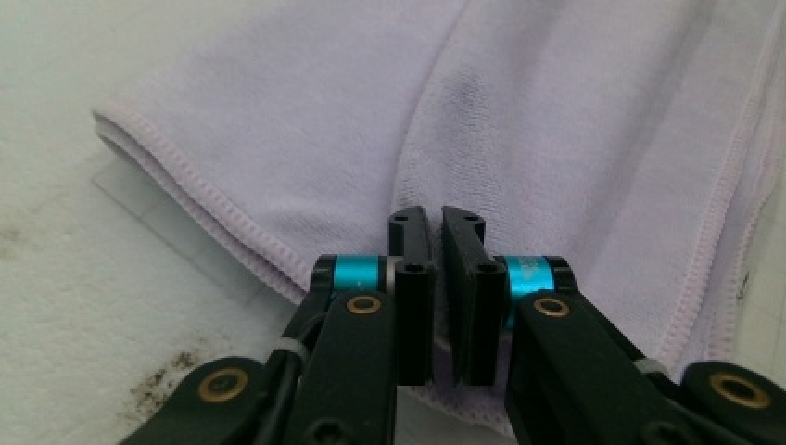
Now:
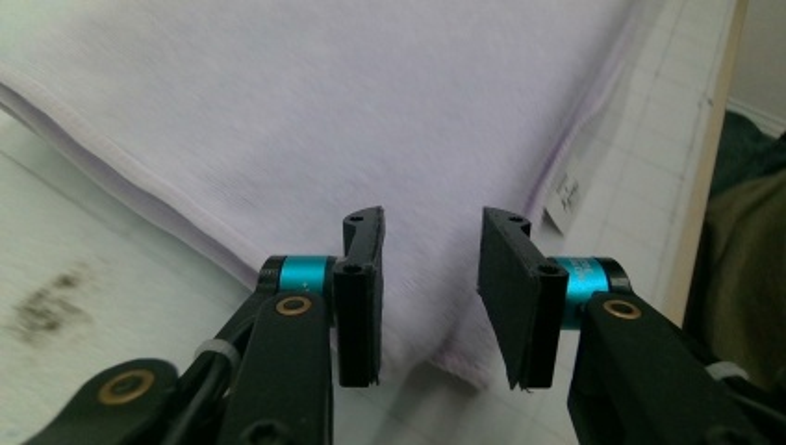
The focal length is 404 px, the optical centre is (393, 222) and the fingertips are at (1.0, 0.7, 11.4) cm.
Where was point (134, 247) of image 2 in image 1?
[256, 319]
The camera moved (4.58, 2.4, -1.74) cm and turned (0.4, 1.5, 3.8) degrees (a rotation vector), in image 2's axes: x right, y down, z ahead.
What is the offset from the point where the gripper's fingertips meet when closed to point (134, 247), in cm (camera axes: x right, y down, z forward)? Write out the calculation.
In image 1: (256, 319)
Lens distortion: small
Corrected for the turn = (256, 319) rotated by (-0.4, -1.5, -3.8) degrees = (251, 332)
Parallax in x = 251 − 134 = 117 px
Pixels from centre = 251 − 393 = -142 px
Depth = (focal length × move right − pixels from centre × move ahead) / parallax = (404 × 4.58 − (-142) × (-1.74)) / 117 = (1850.32 − 247.08) / 117 = 1603.24 / 117 = 13.7 cm
Right of the camera = (x − centre x) × depth / focal length = (134 − 393) × 13.7 / 404 = -8.8 cm
Down from the camera = (y − centre y) × depth / focal length = (247 − 222) × 13.7 / 404 = 0.8 cm
Offset = (right, down, depth) − fingertips = (-8.8, 0.8, 13.7) − (1.0, 0.7, 11.4) = (-9.8, 0.1, 2.3) cm
Between the fingers? no
